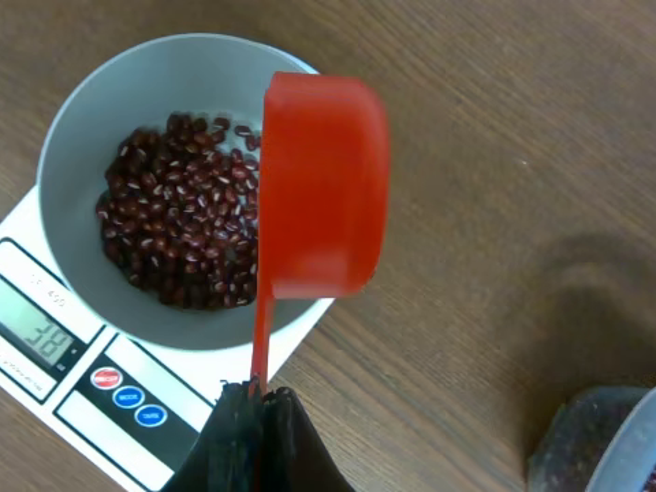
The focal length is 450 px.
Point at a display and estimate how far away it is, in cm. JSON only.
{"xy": [2, 301], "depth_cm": 22.0}
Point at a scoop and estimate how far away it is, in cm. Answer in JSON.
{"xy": [323, 190], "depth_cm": 9.2}
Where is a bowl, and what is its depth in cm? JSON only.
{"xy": [186, 73], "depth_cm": 18.4}
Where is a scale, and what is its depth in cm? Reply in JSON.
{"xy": [123, 394], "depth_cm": 22.0}
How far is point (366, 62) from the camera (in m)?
0.264
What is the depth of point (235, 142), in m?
0.209
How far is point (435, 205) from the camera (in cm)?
25.8
